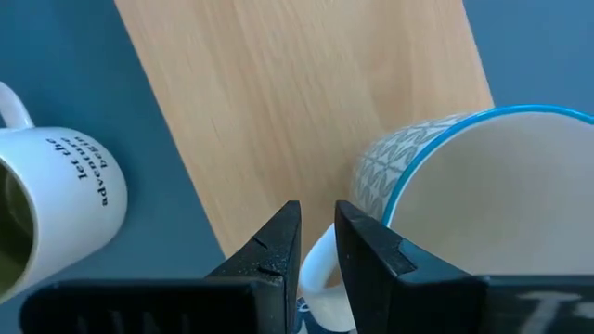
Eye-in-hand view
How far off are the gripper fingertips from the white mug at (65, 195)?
roughly 6.1 inches
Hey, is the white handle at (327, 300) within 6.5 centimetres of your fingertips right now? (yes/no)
yes
